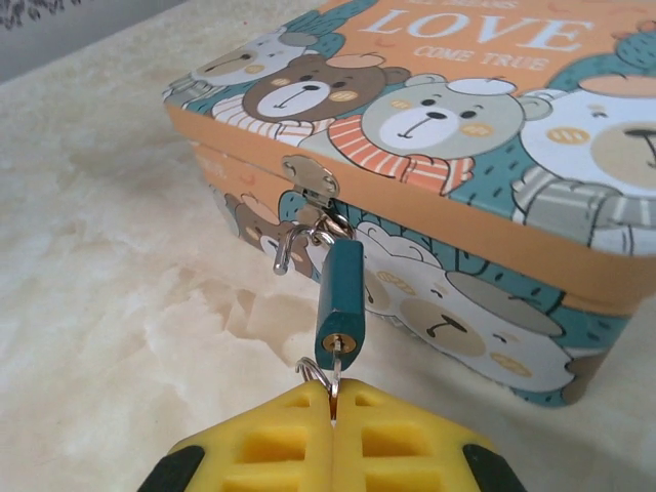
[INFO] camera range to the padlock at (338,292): 91 mm.
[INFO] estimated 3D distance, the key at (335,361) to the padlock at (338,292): 16 mm.
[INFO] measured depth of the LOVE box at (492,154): 95 mm.
